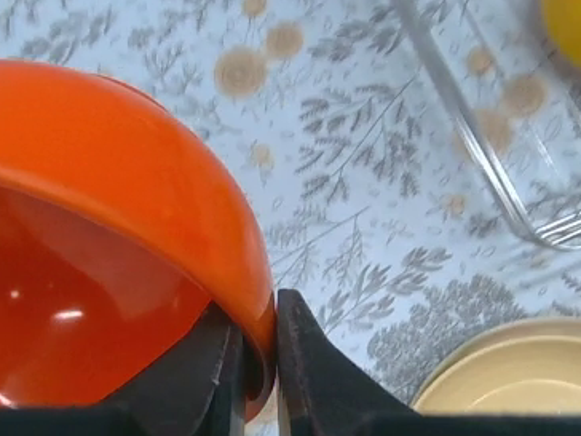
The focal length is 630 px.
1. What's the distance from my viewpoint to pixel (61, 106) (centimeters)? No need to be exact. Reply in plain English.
Somewhere near 10 cm.
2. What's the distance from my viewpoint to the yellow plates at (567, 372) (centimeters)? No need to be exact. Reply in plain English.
Somewhere near 40 cm.
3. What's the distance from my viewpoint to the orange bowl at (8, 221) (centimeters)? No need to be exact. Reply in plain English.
Somewhere near 16 cm.
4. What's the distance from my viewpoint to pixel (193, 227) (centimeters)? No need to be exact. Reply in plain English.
Somewhere near 11 cm.
